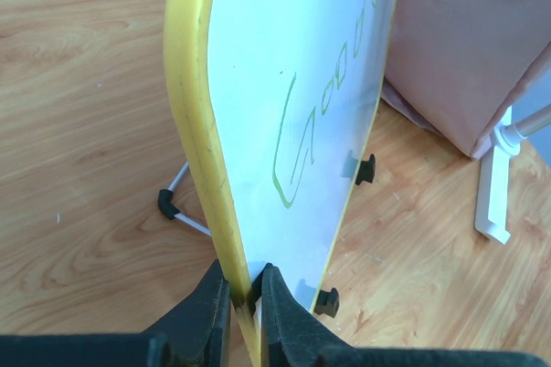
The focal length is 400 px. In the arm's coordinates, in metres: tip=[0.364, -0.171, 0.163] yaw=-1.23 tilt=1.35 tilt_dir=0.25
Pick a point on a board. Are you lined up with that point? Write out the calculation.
Board: at (276, 63)
Going straight down, the gripper lands at: (245, 272)
Offset right in the picture: about -0.018 m (measured in the arm's xy plane; from this camera angle, the point appears right of the landing spot)
Offset up in the picture: about 0.036 m
Picture right, in the arm's axes = (cos(yaw), sin(yaw)) = (cos(-1.23), sin(-1.23)) = (0.334, -0.942)
Picture up, in the arm's axes = (-sin(yaw), cos(yaw)) = (0.942, 0.334)
Move = offset right * picture right + offset up * picture up = -0.018 * (0.334, -0.942) + 0.036 * (0.942, 0.334) = (0.028, 0.029) m
New position = tip + move = (0.364, -0.171) + (0.028, 0.029) = (0.392, -0.142) m
Distance to move = sqrt(0.028^2 + 0.029^2) = 0.040 m
Lined up (within 0.02 m)? 0.040 >= 0.02, so no
